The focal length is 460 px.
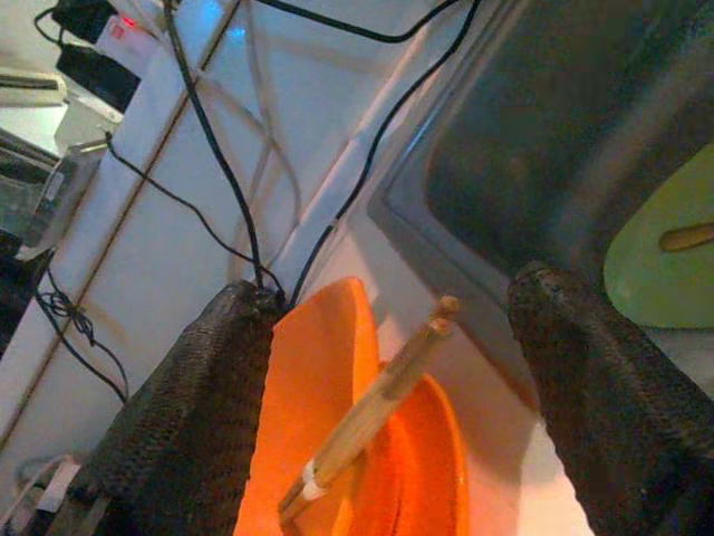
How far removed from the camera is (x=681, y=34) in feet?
1.338

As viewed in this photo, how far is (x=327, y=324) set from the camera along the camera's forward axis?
0.816ft

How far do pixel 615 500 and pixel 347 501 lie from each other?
93 millimetres

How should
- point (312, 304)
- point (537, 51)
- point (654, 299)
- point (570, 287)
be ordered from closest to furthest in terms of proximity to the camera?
point (570, 287), point (312, 304), point (654, 299), point (537, 51)

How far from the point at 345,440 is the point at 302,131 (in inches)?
15.70

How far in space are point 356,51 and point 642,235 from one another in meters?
0.315

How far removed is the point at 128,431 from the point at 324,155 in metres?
0.453

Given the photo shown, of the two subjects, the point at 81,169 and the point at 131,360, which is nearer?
the point at 81,169

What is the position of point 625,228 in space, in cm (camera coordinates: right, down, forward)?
(22.2, -3.7, 37.2)

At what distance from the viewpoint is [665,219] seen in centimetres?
34.9

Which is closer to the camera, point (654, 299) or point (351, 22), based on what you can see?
point (654, 299)

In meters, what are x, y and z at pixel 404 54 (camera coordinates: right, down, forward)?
(0.045, -0.225, 0.458)

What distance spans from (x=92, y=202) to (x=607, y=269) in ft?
1.583

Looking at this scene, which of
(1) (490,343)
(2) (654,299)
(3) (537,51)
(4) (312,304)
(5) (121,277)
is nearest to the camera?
(1) (490,343)

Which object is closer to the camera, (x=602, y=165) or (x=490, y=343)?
(x=490, y=343)

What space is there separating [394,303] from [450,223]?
0.251ft

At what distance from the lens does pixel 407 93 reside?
467 millimetres

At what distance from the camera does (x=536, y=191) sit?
1.350ft

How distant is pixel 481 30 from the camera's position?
0.425 meters

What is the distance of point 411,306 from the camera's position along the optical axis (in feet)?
0.966

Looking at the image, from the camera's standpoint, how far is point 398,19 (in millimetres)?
445

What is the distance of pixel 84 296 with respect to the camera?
1.606 feet

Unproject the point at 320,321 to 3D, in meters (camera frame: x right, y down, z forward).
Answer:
(-0.023, 0.028, 0.252)
